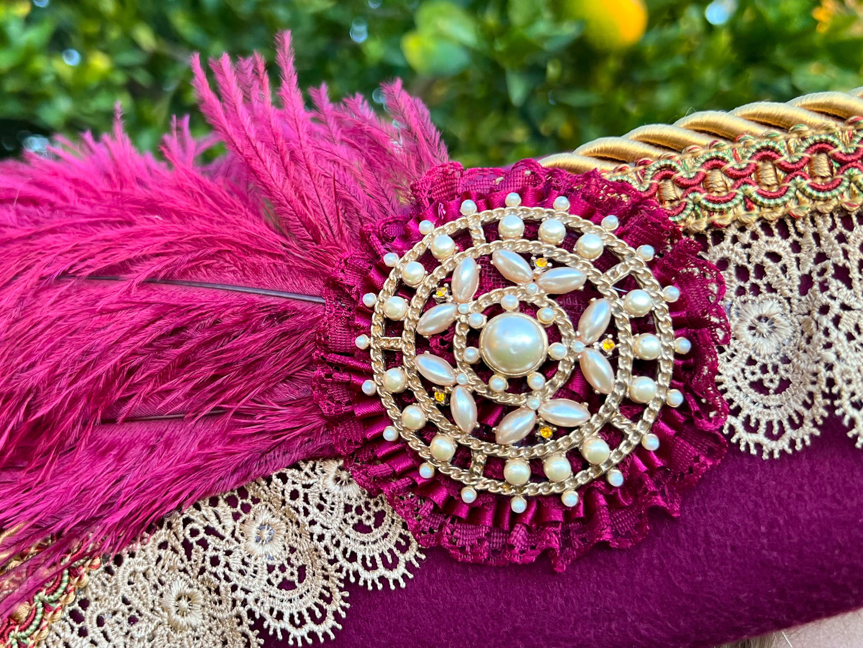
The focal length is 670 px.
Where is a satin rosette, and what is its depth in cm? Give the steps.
Pixel: (525, 364)
Edge pixels: (322, 330), (722, 403)
Size in the image = sqrt((722 - 322)^2 + (403 - 330)^2) = 407 px
Real size: about 8.0 cm
Depth = focal length * real size / size in the image = 670 * 8.0 / 407 = 13.2 cm
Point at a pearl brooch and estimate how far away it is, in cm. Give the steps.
Pixel: (516, 347)
Edge pixels: (364, 386), (679, 296)
Size in the image = sqrt((679 - 364)^2 + (386 - 296)^2) = 328 px
Real size: about 6.4 cm
Depth = focal length * real size / size in the image = 670 * 6.4 / 328 = 13.1 cm
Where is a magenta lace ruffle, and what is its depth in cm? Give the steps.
Pixel: (542, 513)
Edge pixels: (318, 372), (718, 392)
Size in the image = sqrt((718 - 318)^2 + (392 - 372)^2) = 400 px
Real size: about 8.1 cm
Depth = focal length * real size / size in the image = 670 * 8.1 / 400 = 13.6 cm
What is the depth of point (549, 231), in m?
0.130
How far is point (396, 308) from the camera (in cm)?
13.3
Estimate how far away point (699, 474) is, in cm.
13.1
